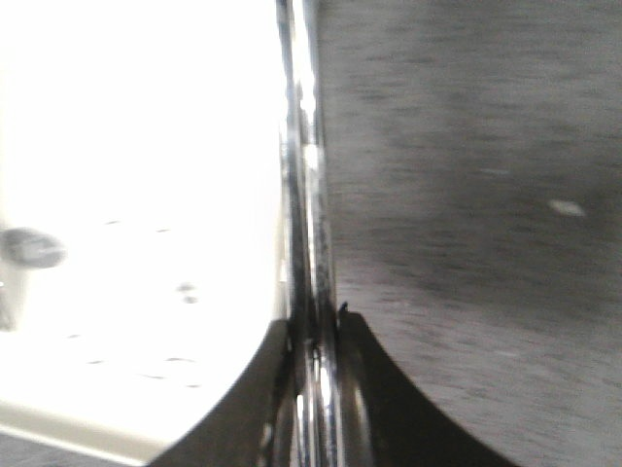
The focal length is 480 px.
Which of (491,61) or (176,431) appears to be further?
(176,431)

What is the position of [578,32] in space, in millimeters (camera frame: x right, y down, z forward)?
(103, -72, 184)

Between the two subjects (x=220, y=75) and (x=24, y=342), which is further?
(x=24, y=342)

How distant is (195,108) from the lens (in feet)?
0.658

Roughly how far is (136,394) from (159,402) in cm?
1.1

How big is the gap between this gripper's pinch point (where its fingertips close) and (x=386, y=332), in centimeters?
9.7

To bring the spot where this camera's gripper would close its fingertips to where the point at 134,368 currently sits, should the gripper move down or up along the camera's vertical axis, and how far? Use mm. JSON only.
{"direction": "down", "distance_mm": 35}

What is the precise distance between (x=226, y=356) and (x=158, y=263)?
0.051m

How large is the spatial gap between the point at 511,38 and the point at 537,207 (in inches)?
2.63

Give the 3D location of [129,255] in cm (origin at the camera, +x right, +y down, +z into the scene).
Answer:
(-7.9, 1.5, 21.2)

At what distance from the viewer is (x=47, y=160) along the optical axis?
0.210 meters

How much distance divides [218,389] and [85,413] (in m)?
0.066

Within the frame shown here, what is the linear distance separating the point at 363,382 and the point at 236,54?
0.501ft

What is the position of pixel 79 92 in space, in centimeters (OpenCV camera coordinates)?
(-9.7, -5.5, 20.4)

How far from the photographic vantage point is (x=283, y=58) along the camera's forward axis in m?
0.099

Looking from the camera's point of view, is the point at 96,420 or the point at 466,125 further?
the point at 96,420

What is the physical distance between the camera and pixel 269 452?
0.211ft

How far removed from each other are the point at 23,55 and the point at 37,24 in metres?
0.014

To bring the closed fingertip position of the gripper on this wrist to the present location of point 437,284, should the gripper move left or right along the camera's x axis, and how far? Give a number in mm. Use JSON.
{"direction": "right", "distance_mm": 52}

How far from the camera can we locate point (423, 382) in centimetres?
20.9

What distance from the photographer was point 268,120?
0.651 feet

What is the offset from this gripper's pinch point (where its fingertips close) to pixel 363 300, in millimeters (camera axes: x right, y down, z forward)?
(21, 2, 90)

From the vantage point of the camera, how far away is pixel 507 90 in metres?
0.189

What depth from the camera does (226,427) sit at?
71 millimetres

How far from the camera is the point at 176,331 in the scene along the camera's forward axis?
215mm
